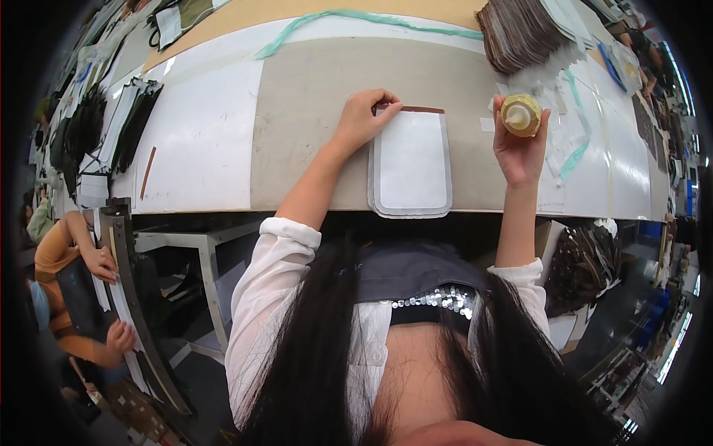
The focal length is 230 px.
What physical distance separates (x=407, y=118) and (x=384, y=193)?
137 mm

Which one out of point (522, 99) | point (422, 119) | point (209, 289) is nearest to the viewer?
point (522, 99)

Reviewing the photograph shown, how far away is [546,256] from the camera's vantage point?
0.45 metres

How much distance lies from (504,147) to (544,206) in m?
0.25

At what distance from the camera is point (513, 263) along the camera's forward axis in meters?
0.35

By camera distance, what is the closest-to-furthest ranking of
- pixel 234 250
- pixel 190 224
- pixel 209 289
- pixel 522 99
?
pixel 522 99
pixel 209 289
pixel 234 250
pixel 190 224

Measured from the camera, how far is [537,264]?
0.33 m

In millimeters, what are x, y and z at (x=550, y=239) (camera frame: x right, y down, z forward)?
(470, 47, 448)

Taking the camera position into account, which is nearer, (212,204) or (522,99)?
(522,99)

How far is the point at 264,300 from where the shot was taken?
0.25m

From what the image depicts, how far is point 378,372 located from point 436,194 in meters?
0.29

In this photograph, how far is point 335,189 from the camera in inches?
15.47

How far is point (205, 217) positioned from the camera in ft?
2.96

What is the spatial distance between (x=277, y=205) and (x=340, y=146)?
0.511ft

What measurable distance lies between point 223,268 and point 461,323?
62.7 centimetres

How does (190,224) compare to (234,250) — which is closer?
(234,250)

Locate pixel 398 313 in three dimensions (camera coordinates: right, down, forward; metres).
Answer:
(0.035, 0.104, 0.243)

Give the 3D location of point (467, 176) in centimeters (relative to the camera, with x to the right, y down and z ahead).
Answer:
(19.2, -8.6, 40.4)

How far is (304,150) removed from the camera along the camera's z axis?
1.268ft

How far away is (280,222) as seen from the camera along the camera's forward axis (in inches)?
13.05

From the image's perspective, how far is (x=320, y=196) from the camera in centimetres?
35.5

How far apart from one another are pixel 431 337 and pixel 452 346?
0.03 metres
